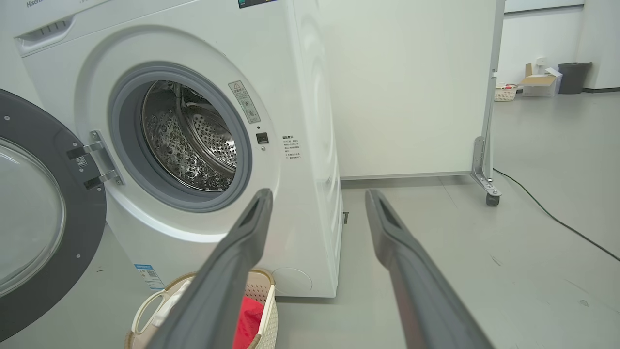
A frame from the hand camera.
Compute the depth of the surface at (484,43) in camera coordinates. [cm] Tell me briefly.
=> From the viewpoint of this photo, the surface at (484,43) is 74 centimeters away.
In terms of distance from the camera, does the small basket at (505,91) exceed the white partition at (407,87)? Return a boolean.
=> true
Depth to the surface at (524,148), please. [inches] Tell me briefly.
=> The surface at (524,148) has a depth from the camera of 47 inches.
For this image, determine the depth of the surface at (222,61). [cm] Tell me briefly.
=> The surface at (222,61) lies at roughly 37 centimeters from the camera.
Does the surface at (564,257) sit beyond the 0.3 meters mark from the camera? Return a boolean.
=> true
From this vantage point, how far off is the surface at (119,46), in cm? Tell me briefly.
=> Measured from the camera, the surface at (119,46) is 38 centimeters away.
